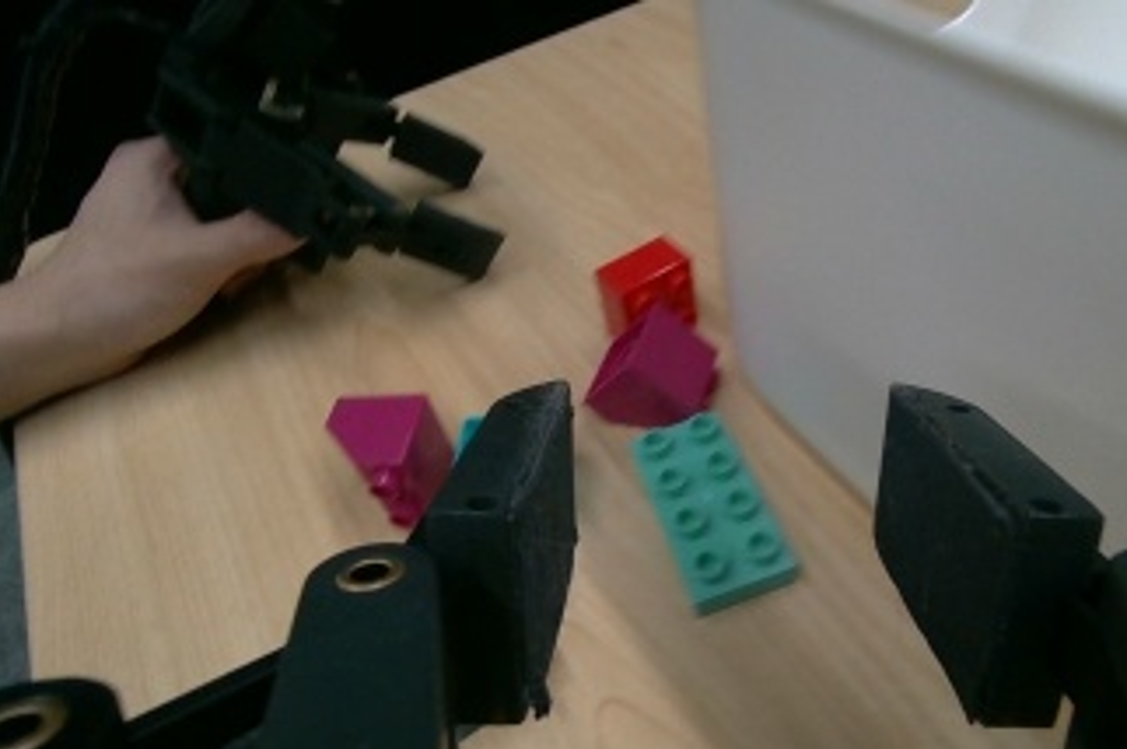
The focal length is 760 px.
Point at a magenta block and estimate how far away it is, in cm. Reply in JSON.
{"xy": [386, 432], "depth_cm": 23.7}
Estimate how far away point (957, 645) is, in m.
0.082
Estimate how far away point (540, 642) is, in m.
0.084
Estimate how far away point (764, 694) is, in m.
0.200
